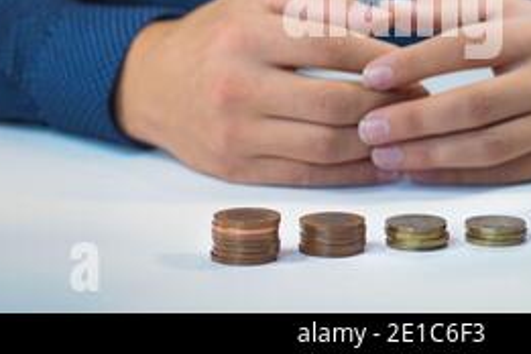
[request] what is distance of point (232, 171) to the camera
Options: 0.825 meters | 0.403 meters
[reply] 0.825 meters
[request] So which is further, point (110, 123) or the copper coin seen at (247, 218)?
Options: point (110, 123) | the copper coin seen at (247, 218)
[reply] point (110, 123)
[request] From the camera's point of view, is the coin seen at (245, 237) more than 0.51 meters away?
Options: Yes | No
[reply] Yes
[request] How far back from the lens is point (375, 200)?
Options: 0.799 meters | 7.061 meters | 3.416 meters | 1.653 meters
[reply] 0.799 meters
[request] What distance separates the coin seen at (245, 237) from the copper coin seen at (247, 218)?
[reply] 0.012 meters
